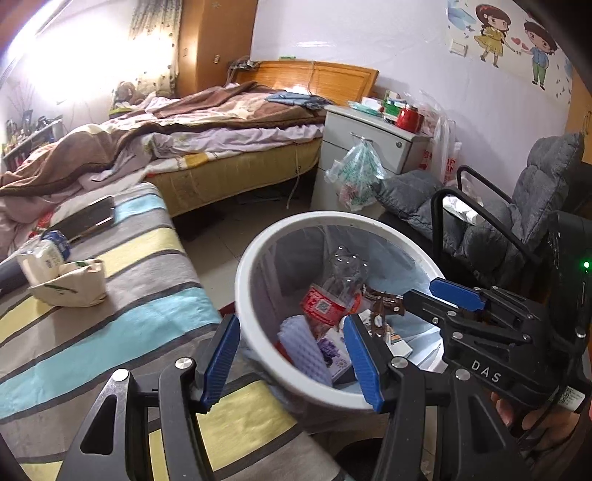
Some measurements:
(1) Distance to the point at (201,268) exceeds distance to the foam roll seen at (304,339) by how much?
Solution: 634 mm
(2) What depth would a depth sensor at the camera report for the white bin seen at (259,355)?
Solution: 156 mm
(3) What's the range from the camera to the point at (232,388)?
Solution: 138 mm
